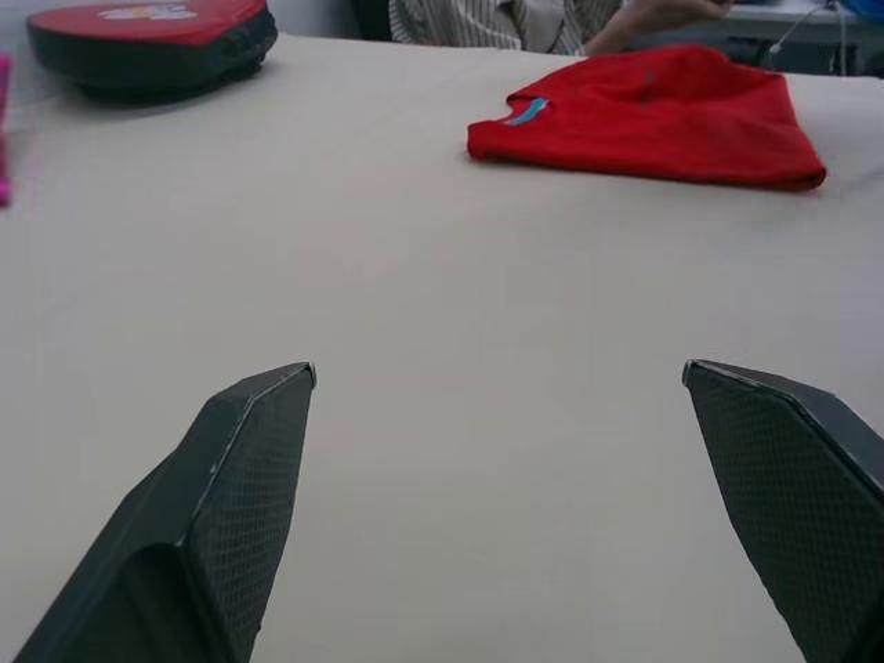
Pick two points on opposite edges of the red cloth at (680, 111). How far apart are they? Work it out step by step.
Actual size ≈ 23.5 cm
Opposite edges: (511, 95), (795, 123)
Size in pixels = √((795 − 511)² + (123 − 95)²) = 285 px
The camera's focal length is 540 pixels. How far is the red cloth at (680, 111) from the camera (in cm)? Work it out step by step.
Distance = focal length × actual size ÷ size in pixels = 540 × 23.5 ÷ 285 = 44.5 cm
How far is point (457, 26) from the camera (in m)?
0.951
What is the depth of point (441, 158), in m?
0.416
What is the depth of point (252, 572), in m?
0.068
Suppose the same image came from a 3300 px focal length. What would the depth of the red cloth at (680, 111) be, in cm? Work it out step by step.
Distance = focal length × actual size ÷ size in pixels = 3300 × 23.5 ÷ 285 = 272.1 cm
